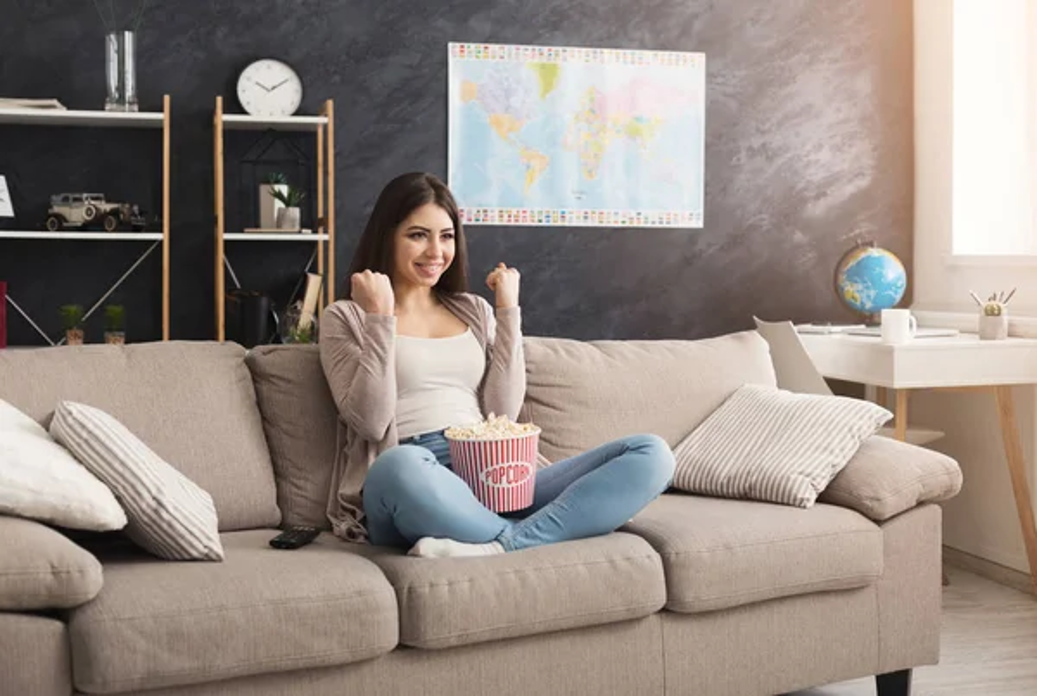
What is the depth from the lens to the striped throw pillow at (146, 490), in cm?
243.6
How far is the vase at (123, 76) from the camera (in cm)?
422.3
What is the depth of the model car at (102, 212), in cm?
421.1
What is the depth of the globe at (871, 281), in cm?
461.7
